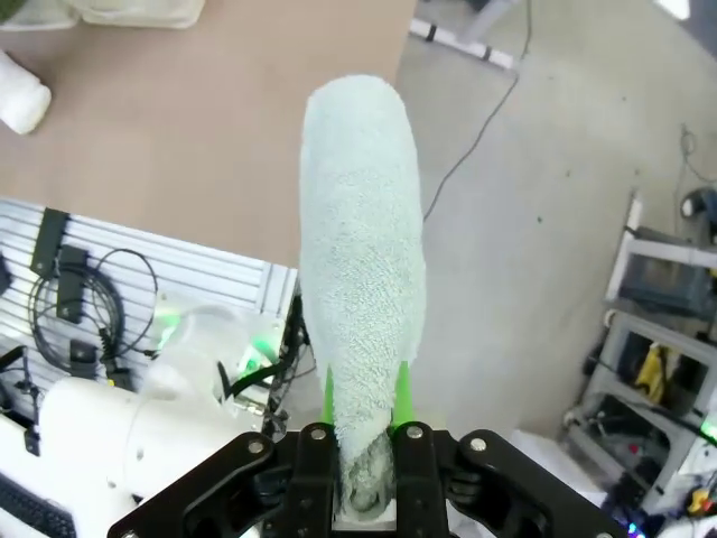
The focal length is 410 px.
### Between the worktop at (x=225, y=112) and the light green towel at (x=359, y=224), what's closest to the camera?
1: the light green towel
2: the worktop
1

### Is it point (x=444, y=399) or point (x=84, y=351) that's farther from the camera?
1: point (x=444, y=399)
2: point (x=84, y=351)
1

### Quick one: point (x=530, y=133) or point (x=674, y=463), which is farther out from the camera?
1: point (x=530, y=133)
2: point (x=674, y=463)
1

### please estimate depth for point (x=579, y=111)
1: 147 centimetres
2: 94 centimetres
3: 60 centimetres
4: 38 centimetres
1

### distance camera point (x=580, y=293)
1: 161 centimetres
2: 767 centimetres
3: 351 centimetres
1

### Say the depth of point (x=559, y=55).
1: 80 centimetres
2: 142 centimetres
2

